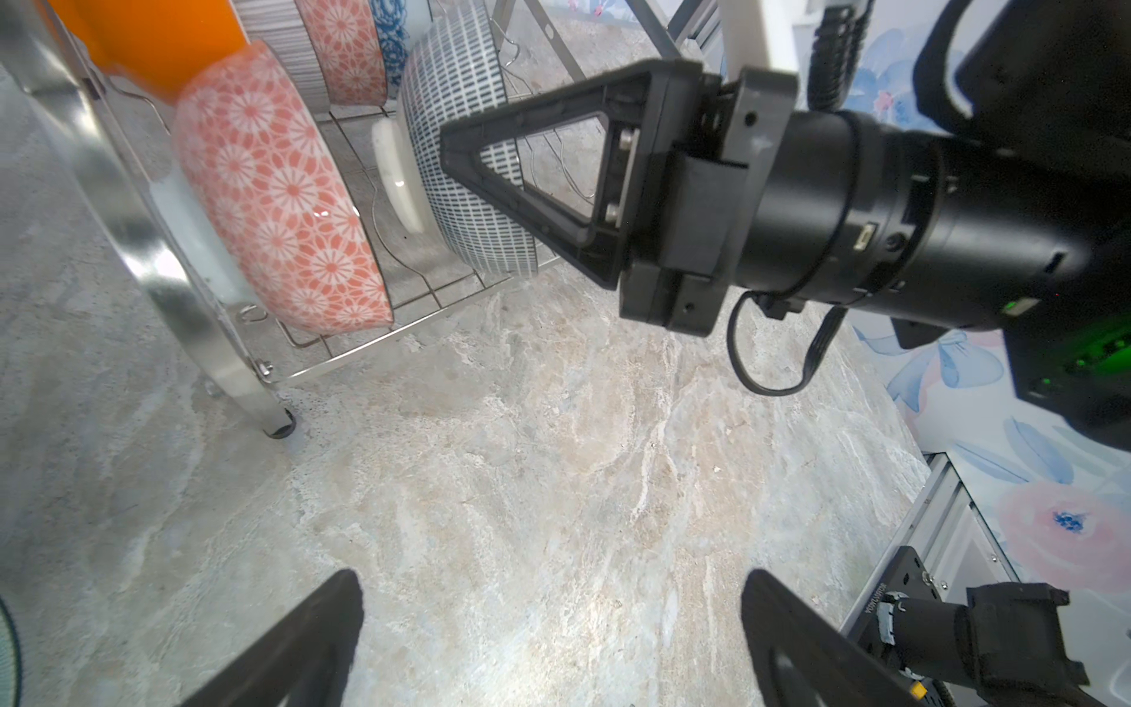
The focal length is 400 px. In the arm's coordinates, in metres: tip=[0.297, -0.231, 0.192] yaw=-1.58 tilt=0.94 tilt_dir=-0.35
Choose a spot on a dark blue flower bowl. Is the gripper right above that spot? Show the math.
Dark blue flower bowl: pixel (457, 89)
Where the gripper would land: (430, 561)
Offset right in the picture: about -0.035 m (as if seen from straight overhead; perspective puts the point's pixel right of the landing spot)
Offset up in the picture: about 0.154 m
Picture right, in the arm's axes = (cos(yaw), sin(yaw)) = (cos(-1.58), sin(-1.58)) = (-0.009, -1.000)
Picture up, in the arm's axes = (-sin(yaw), cos(yaw)) = (1.000, -0.009)
Move = offset right * picture right + offset up * picture up = -0.035 * (-0.009, -1.000) + 0.154 * (1.000, -0.009) = (0.154, 0.034) m
Goal = tip + move = (0.297, -0.231) + (0.154, 0.034) = (0.451, -0.197) m
Length of the move = sqrt(0.154^2 + 0.034^2) = 0.158 m
Lined up (within 0.02 m)? 0.158 >= 0.02, so no
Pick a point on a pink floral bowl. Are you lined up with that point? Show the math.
Pink floral bowl: pixel (275, 184)
Where the gripper would land: (430, 561)
Offset right in the picture: about -0.088 m
Offset up in the picture: about 0.115 m
Picture right, in the arm's axes = (cos(yaw), sin(yaw)) = (cos(-1.58), sin(-1.58)) = (-0.009, -1.000)
Picture up, in the arm's axes = (-sin(yaw), cos(yaw)) = (1.000, -0.009)
Move = offset right * picture right + offset up * picture up = -0.088 * (-0.009, -1.000) + 0.115 * (1.000, -0.009) = (0.116, 0.087) m
Goal = tip + move = (0.297, -0.231) + (0.116, 0.087) = (0.413, -0.144) m
Length of the move = sqrt(0.116^2 + 0.087^2) = 0.145 m
Lined up (within 0.02 m)? 0.145 >= 0.02, so no
